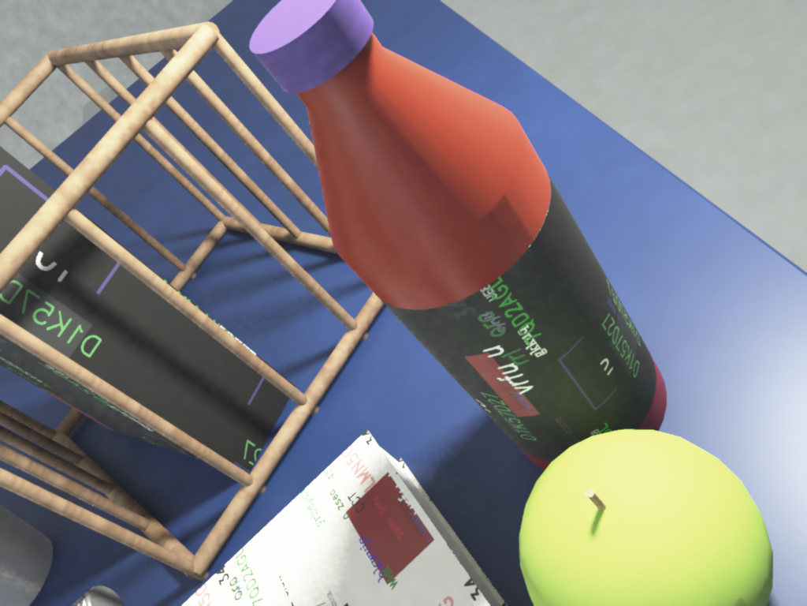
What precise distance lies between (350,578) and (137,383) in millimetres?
142

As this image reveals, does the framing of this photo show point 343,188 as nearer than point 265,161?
Yes

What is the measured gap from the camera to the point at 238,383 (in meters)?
0.40

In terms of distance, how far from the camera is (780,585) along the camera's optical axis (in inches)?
9.34

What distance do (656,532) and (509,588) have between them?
10.3cm

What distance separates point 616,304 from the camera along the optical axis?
0.850ft

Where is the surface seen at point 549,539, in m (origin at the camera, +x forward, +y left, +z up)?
(0.217, -0.044, -0.071)

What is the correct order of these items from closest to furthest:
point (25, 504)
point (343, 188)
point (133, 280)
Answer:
point (343, 188) < point (133, 280) < point (25, 504)

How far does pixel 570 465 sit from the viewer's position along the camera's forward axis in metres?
0.23

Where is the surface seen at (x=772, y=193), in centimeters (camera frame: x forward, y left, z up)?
(148.7, -75.9, 22.4)

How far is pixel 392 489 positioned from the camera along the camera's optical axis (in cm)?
30.6

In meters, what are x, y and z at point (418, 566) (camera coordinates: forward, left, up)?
(0.278, -0.006, -0.101)

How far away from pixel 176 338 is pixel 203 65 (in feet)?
1.98

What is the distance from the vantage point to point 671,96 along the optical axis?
181.9 centimetres

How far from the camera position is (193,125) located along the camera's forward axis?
0.44 m

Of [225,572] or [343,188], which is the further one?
[225,572]

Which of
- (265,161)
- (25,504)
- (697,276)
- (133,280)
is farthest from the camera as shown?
(25,504)

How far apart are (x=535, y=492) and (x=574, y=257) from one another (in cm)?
7.7

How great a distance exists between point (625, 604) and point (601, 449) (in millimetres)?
46

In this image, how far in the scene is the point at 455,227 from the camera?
0.645 feet

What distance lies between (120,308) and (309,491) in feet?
0.41

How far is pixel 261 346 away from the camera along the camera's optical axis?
1.542 feet

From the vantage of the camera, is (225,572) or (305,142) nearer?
(225,572)
